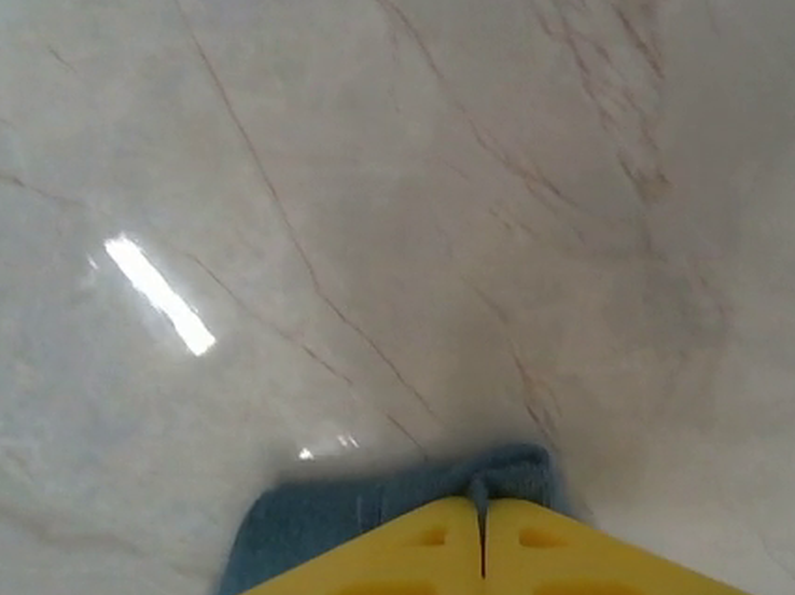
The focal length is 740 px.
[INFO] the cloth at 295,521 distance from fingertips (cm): 2.6
